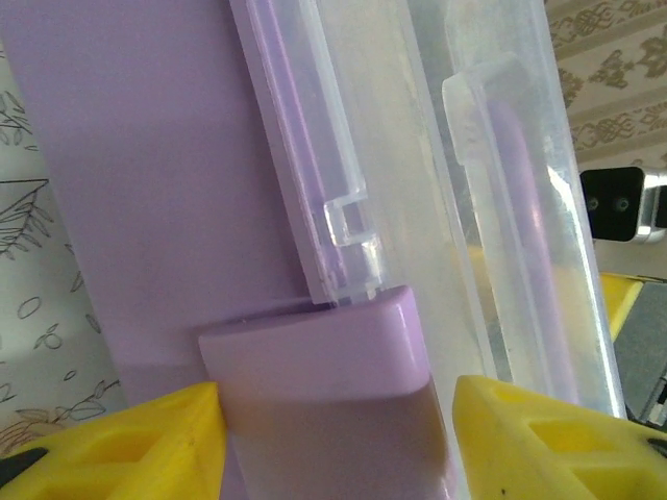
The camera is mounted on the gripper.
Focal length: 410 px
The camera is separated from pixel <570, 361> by 13.2 centimetres.
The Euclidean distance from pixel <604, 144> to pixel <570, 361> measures 52.2 centimetres.
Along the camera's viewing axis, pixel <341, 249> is 8.3 centimetres out.
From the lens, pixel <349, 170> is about 8.5 centimetres away.
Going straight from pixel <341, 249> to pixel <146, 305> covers 4.8 centimetres.
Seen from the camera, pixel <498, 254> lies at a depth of 12.7 centimetres.
